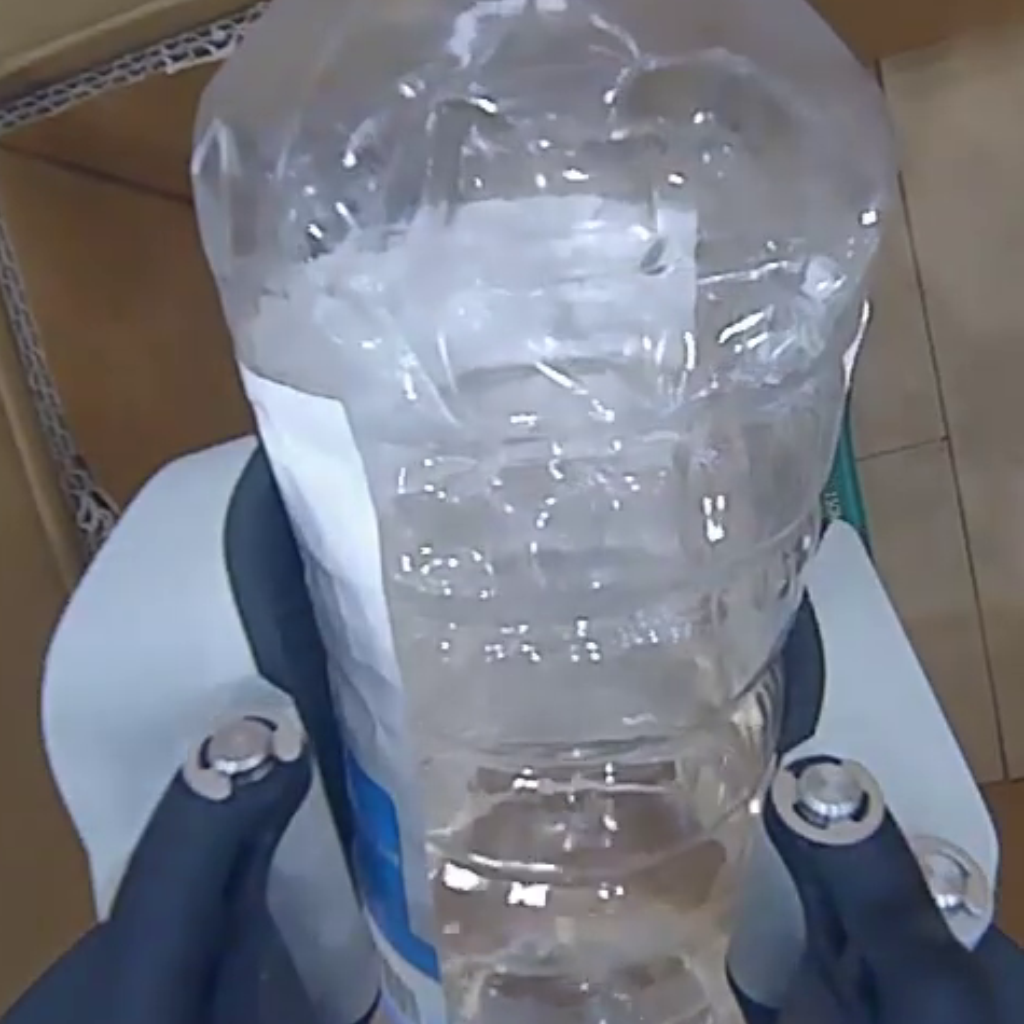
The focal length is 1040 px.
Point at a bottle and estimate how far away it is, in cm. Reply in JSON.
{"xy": [546, 184], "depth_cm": 7.8}
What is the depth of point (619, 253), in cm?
8.0
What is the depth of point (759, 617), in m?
0.102
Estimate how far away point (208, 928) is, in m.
0.078
